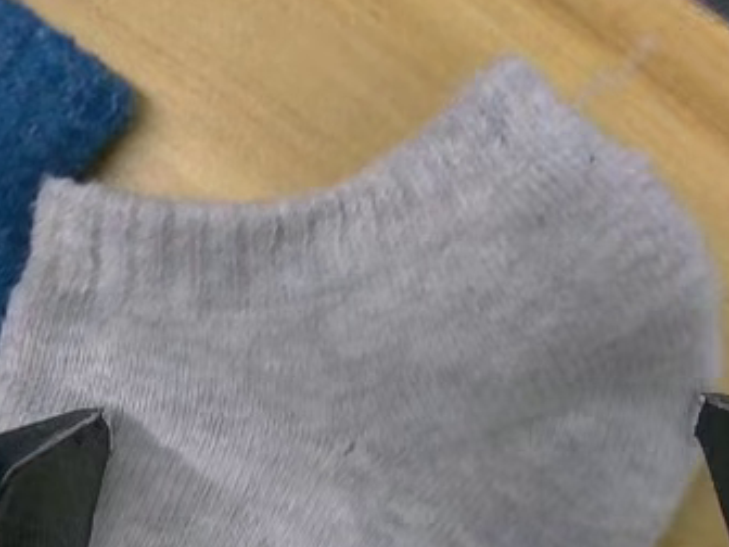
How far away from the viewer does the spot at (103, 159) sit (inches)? 4.2 inches
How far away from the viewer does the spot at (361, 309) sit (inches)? 4.0 inches
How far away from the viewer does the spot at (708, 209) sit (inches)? 4.4 inches
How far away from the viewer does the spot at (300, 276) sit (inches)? 4.0 inches
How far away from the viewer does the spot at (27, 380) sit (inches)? 3.9 inches
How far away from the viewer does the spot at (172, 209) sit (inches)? 4.0 inches
